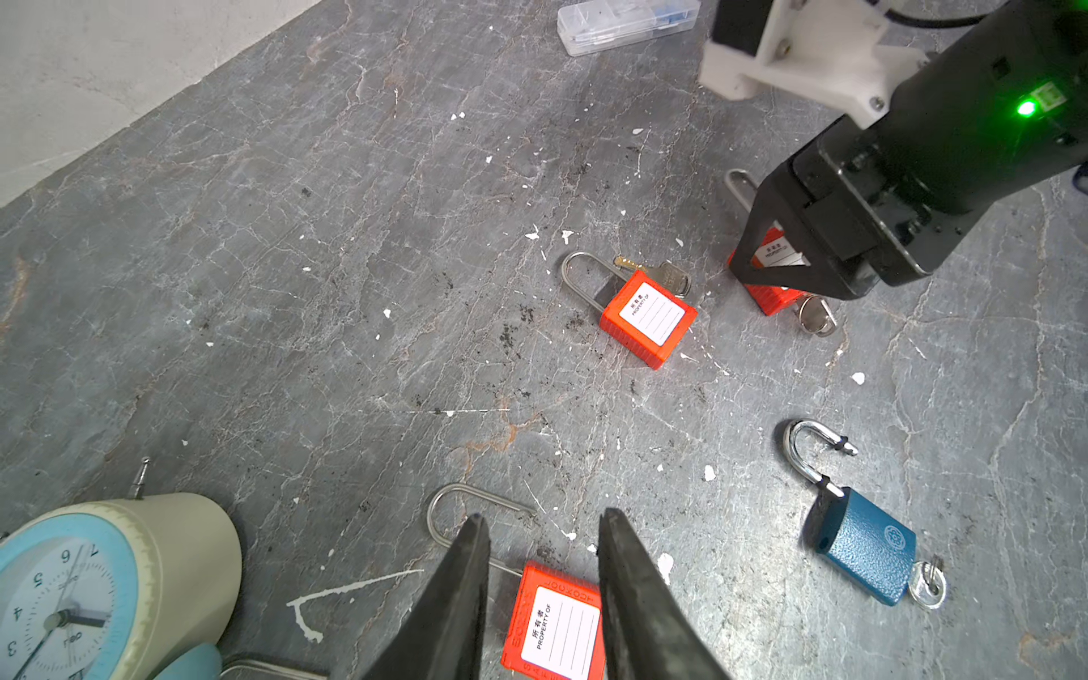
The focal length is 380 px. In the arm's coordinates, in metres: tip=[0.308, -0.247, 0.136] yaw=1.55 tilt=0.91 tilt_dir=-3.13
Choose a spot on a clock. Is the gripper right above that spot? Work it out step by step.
Clock: pixel (89, 589)
Where the gripper would land: (548, 528)
Offset right in the image ≈ -0.188 m
Offset up in the image ≈ -0.019 m
Image right, in the arm's axes = (cos(yaw), sin(yaw)) = (cos(1.55), sin(1.55)) = (0.021, 1.000)
Image up, in the arm's axes = (-sin(yaw), cos(yaw)) = (-1.000, 0.021)
Move = offset right × image right + offset up × image up = -0.188 × (0.021, 1.000) + (-0.019) × (-1.000, 0.021) = (0.015, -0.188) m
New position = tip + move = (0.308, -0.247) + (0.015, -0.188) = (0.323, -0.435) m
Length of the move = √(0.015² + (-0.188)²) = 0.189 m
Lined up (within 0.02 m)? 0.189 ≥ 0.02, so no
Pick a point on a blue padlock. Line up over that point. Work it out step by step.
Blue padlock: pixel (866, 553)
Where the gripper would land: (548, 528)
Offset right in the image ≈ 0.156 m
Offset up in the image ≈ -0.011 m
Image right, in the arm's axes = (cos(yaw), sin(yaw)) = (cos(1.55), sin(1.55)) = (0.021, 1.000)
Image up, in the arm's axes = (-sin(yaw), cos(yaw)) = (-1.000, 0.021)
Move = offset right × image right + offset up × image up = 0.156 × (0.021, 1.000) + (-0.011) × (-1.000, 0.021) = (0.014, 0.156) m
New position = tip + move = (0.308, -0.247) + (0.014, 0.156) = (0.322, -0.091) m
Length of the move = √(0.014² + 0.156²) = 0.157 m
Lined up already (within 0.02 m)? 0.157 ≥ 0.02, so no
